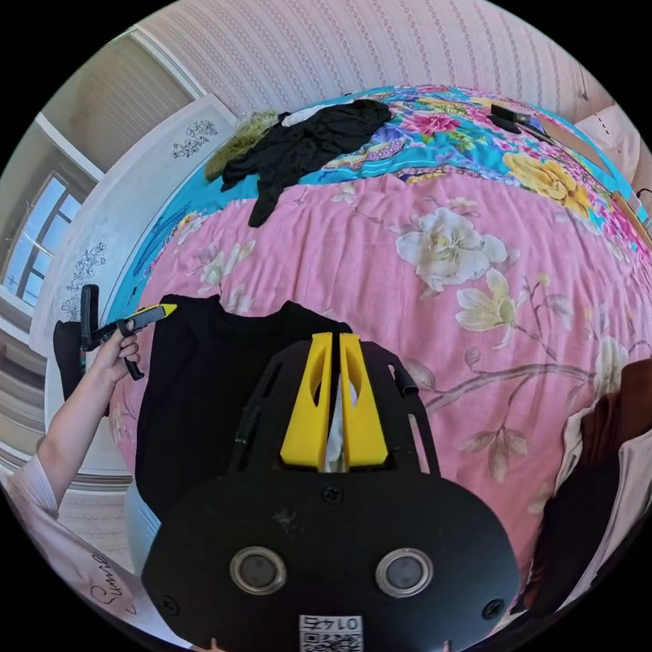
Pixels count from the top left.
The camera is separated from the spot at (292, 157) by 39.1 centimeters.
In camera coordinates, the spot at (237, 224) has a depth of 37.3 centimeters.
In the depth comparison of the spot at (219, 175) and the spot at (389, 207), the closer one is the spot at (389, 207).
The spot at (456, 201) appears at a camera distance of 20.1 centimeters.
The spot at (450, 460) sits 12.7 centimeters from the camera.
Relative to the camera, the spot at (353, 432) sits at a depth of 6.4 centimeters.
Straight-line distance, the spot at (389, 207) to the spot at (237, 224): 30.4 centimeters.
